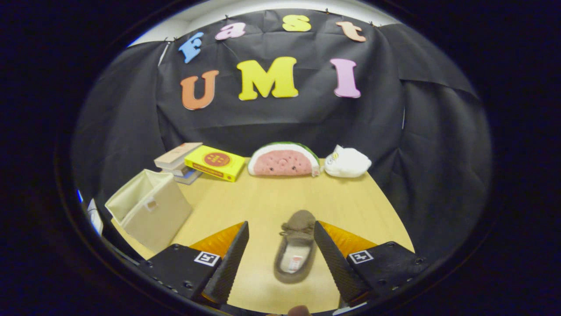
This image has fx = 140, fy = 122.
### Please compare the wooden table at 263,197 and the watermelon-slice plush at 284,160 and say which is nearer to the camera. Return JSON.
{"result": "wooden table"}

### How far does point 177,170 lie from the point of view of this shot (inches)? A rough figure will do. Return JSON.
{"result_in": 20}

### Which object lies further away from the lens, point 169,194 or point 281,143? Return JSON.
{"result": "point 281,143"}

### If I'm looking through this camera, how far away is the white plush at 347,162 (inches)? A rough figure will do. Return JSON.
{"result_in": 21}

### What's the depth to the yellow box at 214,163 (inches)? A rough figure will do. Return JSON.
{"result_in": 23}

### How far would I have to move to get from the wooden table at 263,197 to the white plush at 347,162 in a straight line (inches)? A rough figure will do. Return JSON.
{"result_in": 14}

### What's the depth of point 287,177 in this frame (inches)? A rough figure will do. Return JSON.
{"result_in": 24}

